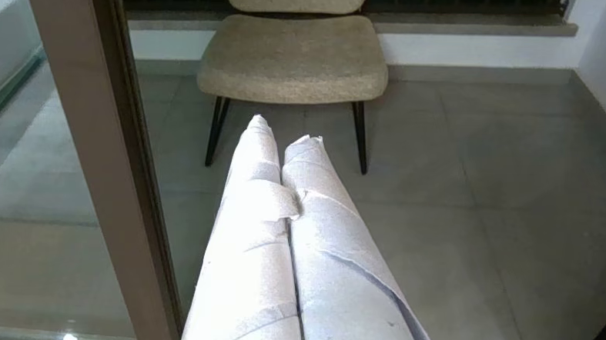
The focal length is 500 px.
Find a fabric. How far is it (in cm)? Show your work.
Position in the image: (275, 61)
Endpoints: (203, 58), (384, 60)
Apparent size = √((384 − 203)² + (60 − 58)²) = 181 px
Real size ≈ 62.9 cm
Distance from the camera = focal length × real size / apparent size = 500 × 62.9 / 181 = 173.8 cm
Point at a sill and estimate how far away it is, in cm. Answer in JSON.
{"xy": [394, 23], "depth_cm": 218.6}
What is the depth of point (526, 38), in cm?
214.8
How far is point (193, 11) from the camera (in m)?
2.345
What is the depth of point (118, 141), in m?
0.741
